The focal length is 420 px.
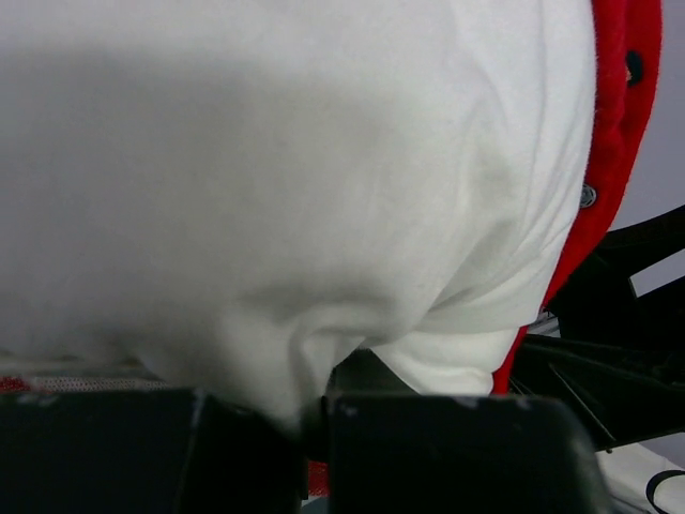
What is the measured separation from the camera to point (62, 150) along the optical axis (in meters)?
0.062

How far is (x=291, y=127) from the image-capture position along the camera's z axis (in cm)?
6.6

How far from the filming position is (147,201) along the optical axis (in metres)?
0.065

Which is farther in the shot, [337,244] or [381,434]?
[337,244]

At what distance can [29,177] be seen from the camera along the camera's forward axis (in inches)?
2.46

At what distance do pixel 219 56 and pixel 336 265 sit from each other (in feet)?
0.121

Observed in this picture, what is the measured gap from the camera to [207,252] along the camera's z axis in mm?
67

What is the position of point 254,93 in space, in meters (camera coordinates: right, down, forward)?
(-0.013, -0.026, 0.064)

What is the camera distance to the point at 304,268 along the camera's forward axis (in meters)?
0.070

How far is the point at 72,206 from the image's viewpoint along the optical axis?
0.210 ft

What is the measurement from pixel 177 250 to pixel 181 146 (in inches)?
0.63

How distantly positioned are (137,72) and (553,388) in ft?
0.709

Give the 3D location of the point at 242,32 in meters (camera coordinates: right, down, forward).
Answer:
(-0.015, -0.035, 0.063)

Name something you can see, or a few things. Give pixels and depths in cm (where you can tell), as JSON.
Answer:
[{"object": "pillow", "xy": [267, 161], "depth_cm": 6.6}, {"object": "pillowcase hem", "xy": [609, 139]}]

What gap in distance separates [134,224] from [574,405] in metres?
0.214

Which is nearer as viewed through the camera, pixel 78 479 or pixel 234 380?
pixel 78 479

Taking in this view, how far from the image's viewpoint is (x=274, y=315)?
72 mm
